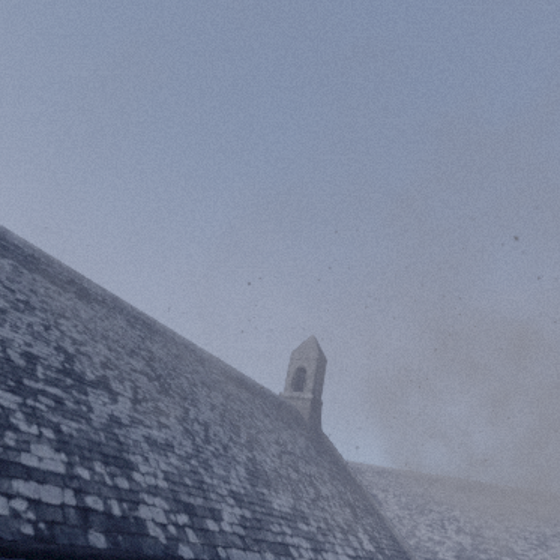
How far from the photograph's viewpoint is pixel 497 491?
1309 inches

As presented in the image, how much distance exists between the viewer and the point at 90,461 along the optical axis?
791cm

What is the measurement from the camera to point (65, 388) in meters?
9.02

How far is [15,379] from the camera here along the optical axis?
8.01 m

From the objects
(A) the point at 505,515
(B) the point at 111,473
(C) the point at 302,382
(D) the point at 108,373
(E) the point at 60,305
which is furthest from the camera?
(A) the point at 505,515

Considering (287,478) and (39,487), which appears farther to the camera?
(287,478)

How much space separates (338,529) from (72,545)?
37.7ft

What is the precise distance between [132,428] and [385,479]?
30.8 metres

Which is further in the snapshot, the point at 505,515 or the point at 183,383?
the point at 505,515

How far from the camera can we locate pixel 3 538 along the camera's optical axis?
547cm

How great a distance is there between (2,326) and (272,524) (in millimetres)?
7906

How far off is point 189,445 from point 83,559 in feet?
16.8

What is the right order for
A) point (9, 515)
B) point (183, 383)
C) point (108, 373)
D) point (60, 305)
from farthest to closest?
point (183, 383)
point (60, 305)
point (108, 373)
point (9, 515)

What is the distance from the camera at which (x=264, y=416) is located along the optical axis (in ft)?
61.5

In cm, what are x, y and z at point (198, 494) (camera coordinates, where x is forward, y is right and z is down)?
(1005, -175, 456)

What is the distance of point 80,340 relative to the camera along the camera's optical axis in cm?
1122

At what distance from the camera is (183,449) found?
11.0 m

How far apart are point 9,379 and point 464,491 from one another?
3357 centimetres

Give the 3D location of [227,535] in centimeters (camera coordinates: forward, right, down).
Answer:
(979, -112, 525)

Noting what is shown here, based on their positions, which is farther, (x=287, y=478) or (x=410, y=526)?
(x=410, y=526)

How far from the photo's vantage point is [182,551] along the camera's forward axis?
8.11 m

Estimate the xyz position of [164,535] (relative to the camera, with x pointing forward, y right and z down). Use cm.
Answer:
(807, -200, 437)

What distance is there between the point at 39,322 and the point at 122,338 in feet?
10.9
